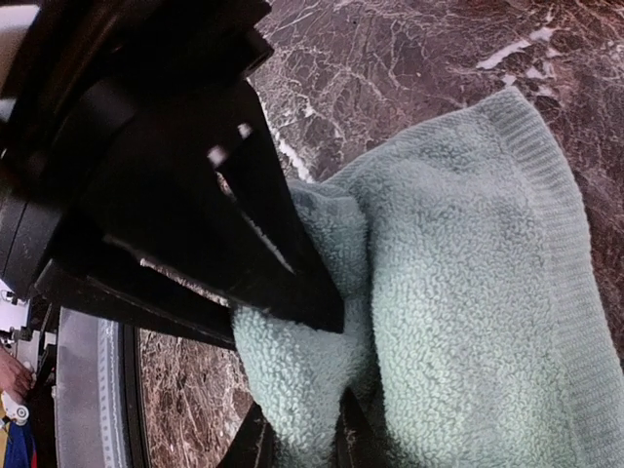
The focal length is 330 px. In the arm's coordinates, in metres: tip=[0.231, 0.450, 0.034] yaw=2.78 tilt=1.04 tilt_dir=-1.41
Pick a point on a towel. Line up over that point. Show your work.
Towel: pixel (449, 234)
Going straight down, the gripper lands at: (351, 397)
Gap right in the image ≈ 0.051 m
Gap up in the image ≈ 0.042 m
Image right, in the arm's axes = (cos(yaw), sin(yaw)) = (cos(2.78), sin(2.78)) = (-0.935, 0.354)
Image up, in the arm's axes = (-sin(yaw), cos(yaw)) = (-0.354, -0.935)
Move = gap right * image right + gap up * image up = 0.051 * (-0.935, 0.354) + 0.042 * (-0.354, -0.935) = (-0.063, -0.021) m
Target = tip + move = (0.231, 0.450) + (-0.063, -0.021) = (0.168, 0.429) m
Length of the move = sqrt((-0.063)^2 + (-0.021)^2) = 0.066 m
Already lined up (within 0.02 m)? 0.066 >= 0.02, so no
